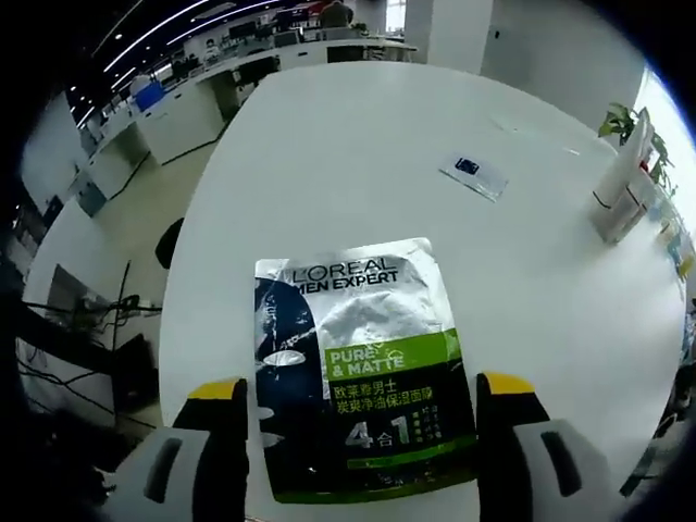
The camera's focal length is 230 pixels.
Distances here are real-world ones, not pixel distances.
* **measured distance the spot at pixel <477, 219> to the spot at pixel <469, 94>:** 44.6 cm.
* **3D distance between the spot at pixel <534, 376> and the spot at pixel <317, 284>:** 15.8 cm.
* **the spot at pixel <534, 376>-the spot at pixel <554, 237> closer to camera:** The spot at pixel <534, 376>.
